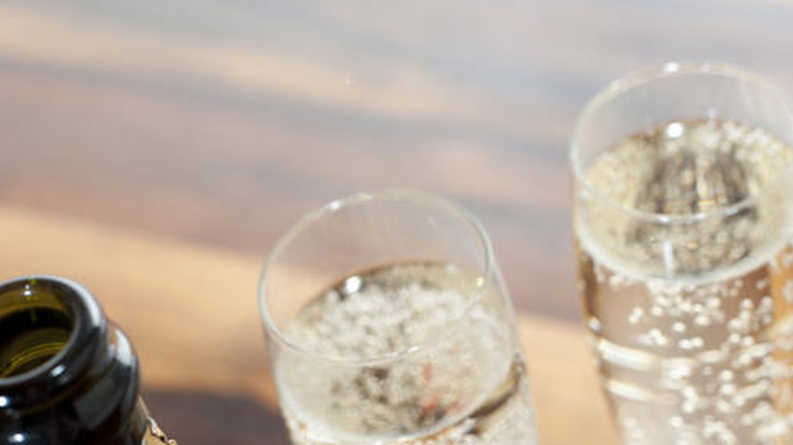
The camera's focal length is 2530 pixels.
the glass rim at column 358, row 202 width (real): 2.1 inches
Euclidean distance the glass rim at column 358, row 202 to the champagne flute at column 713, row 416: 3.8 inches
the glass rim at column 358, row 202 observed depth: 22.5 inches
